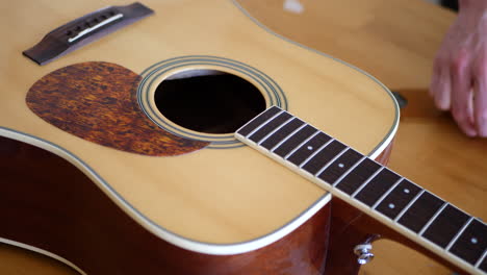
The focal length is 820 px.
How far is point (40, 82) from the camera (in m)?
0.712
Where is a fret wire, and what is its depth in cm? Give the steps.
Pixel: (262, 124)
Opposite edges: (246, 135), (283, 110)
Size in pixels = √((283 - 246)² + (135 - 110)²) = 45 px
Actual size ≈ 3.7 cm
Depth = focal length × actual size / size in pixels = 820 × 3.7 / 45 = 67.4 cm
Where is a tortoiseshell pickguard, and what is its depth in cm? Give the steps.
Pixel: (103, 109)
Opposite edges: (39, 80), (203, 147)
Size in pixels = √((203 - 39)² + (147 - 80)²) = 177 px
Actual size ≈ 15.0 cm
Depth = focal length × actual size / size in pixels = 820 × 15.0 / 177 = 69.5 cm
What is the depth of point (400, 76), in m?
0.890
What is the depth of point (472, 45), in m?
0.777
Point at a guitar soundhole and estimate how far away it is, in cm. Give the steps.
Pixel: (208, 101)
Opposite edges: (154, 97), (264, 104)
Size in pixels = √((264 - 154)² + (104 - 97)²) = 110 px
Actual size ≈ 10.4 cm
Depth = focal length × actual size / size in pixels = 820 × 10.4 / 110 = 77.5 cm
